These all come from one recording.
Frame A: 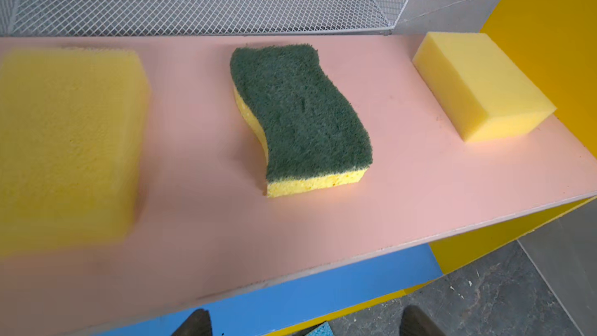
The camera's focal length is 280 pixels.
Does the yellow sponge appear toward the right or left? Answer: Right
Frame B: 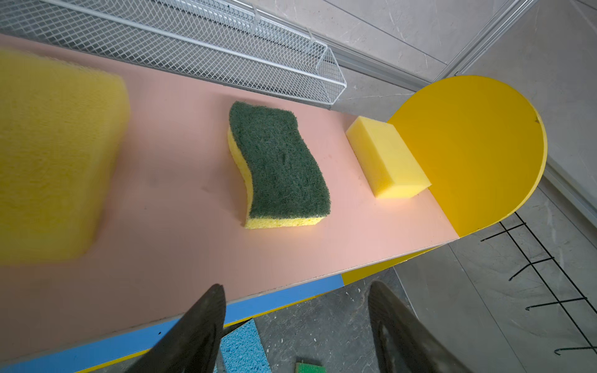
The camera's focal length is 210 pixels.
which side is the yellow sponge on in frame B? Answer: Left
